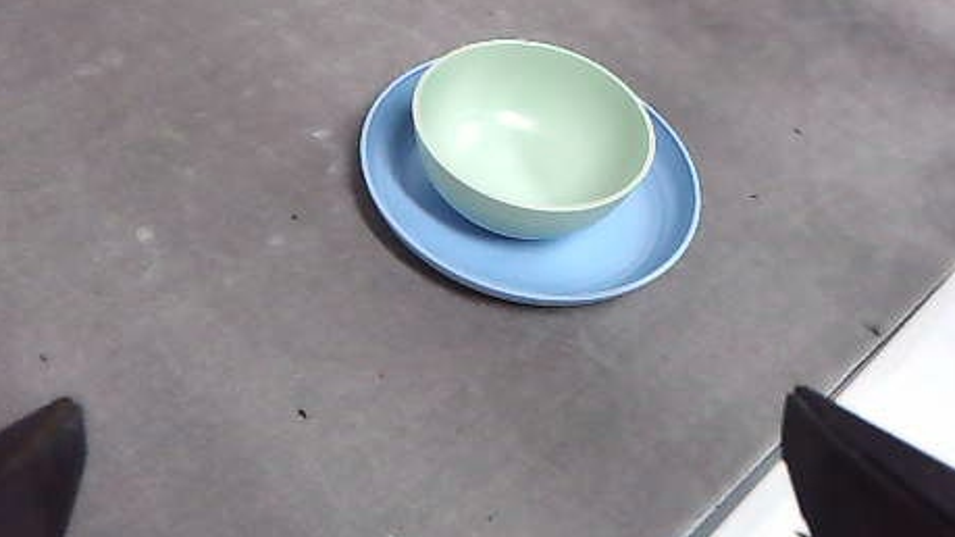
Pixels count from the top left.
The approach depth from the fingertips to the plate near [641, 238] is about 38.8 centimeters.
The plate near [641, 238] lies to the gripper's right.
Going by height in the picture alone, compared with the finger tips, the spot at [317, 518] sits lower.
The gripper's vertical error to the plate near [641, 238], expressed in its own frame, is 14.1 centimeters down.
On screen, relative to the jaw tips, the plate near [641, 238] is higher.
